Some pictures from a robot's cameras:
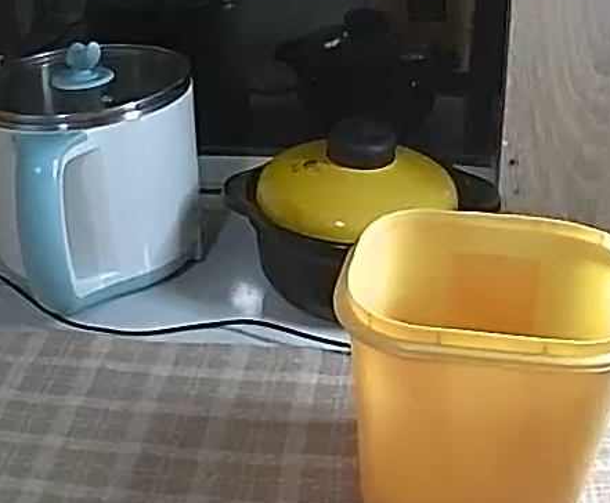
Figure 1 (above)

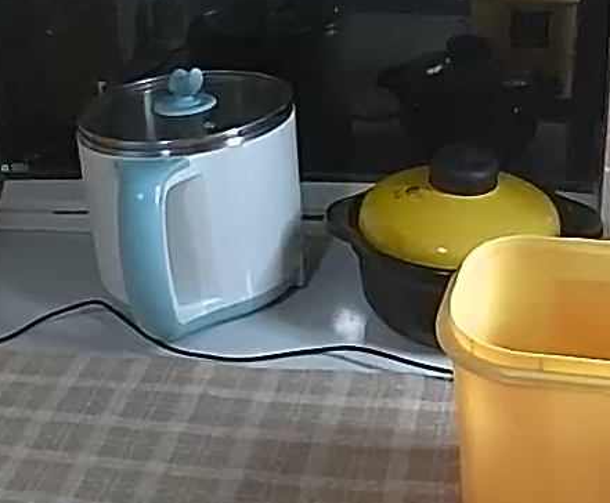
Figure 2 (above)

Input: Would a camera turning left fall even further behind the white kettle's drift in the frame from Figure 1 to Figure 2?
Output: Yes
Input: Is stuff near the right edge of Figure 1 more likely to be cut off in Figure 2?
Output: Yes
